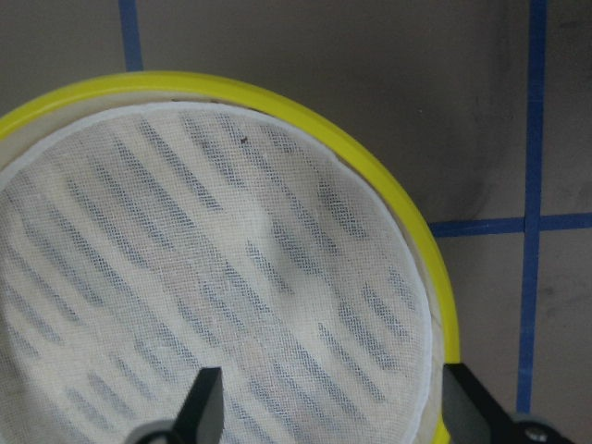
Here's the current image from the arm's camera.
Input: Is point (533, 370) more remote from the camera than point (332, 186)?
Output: yes
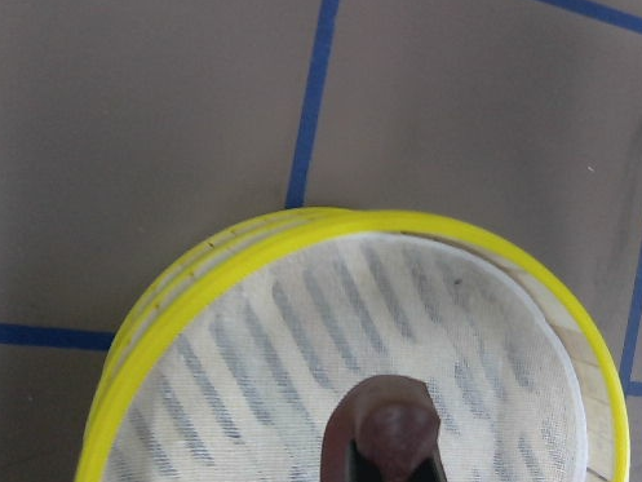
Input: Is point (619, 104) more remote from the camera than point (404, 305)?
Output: yes
